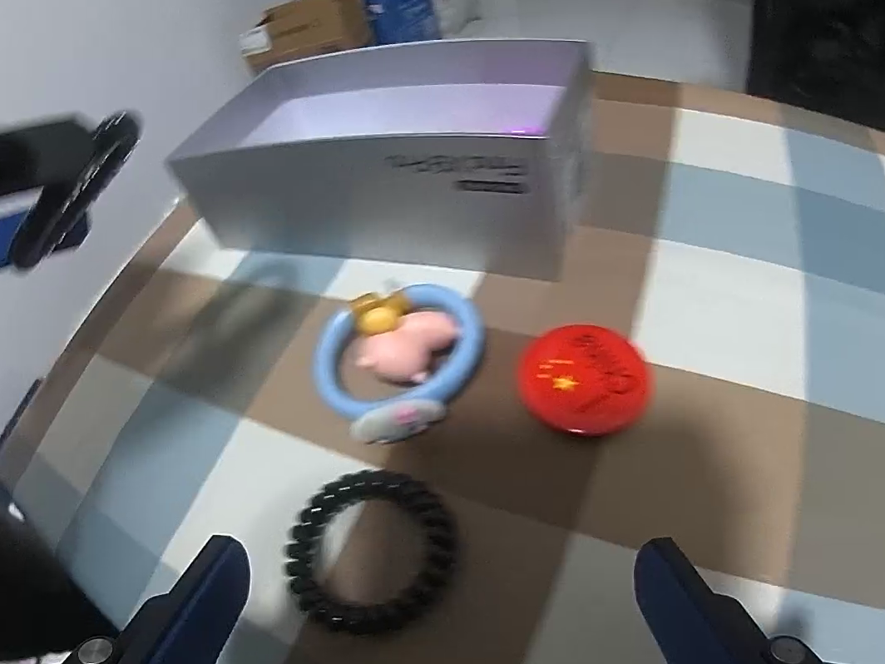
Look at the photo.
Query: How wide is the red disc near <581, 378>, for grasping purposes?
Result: roughly 42 millimeters
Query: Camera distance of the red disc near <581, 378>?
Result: roughly 155 millimeters
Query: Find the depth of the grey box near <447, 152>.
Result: roughly 152 millimeters
